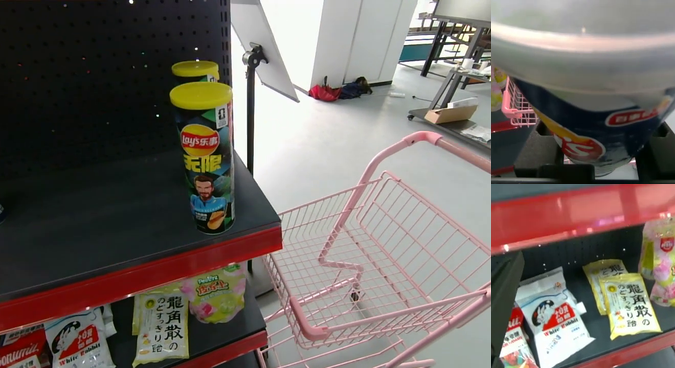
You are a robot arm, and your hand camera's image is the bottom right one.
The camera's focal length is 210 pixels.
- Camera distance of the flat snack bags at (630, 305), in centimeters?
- Approx. 56.1 centimeters
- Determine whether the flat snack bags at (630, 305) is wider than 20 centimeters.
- No
